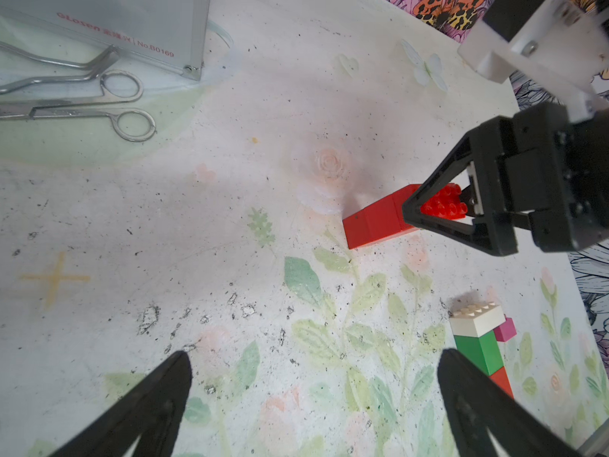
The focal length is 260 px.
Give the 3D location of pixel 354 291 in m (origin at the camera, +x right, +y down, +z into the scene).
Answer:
(0.052, 0.061, 0.266)

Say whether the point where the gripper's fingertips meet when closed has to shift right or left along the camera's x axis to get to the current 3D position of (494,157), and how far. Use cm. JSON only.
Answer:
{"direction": "right", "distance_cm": 9.4}

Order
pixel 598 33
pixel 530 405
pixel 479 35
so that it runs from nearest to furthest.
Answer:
1. pixel 598 33
2. pixel 479 35
3. pixel 530 405

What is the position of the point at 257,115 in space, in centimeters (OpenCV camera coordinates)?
(-4.9, -11.0, 26.7)

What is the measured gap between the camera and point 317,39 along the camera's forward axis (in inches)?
13.25

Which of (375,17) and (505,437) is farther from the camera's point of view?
(375,17)

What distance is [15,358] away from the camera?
15.9 cm

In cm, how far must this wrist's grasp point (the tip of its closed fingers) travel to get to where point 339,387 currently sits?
16.6

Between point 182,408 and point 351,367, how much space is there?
0.607 ft

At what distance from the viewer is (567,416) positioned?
14.64 inches

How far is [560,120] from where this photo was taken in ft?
0.38

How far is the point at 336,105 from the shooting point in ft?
1.05

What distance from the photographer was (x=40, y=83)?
0.19m

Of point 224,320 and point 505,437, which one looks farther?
point 224,320

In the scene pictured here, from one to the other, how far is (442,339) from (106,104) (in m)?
0.40

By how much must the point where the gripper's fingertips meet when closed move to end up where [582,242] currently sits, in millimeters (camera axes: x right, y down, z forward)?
(121, -42, 13)

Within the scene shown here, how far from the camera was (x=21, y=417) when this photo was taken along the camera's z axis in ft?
0.51

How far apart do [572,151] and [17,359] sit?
1.044 ft

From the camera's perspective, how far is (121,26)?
198mm

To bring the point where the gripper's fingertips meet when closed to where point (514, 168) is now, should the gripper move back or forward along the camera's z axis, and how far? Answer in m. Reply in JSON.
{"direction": "forward", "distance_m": 0.027}

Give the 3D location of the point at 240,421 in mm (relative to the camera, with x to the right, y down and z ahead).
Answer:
(-47, 134, 198)

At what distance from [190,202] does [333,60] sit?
0.26 m

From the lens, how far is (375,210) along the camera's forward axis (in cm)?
23.7

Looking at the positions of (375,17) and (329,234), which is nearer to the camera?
(329,234)

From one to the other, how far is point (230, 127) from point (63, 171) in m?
0.13

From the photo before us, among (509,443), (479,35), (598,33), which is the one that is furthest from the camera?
(479,35)
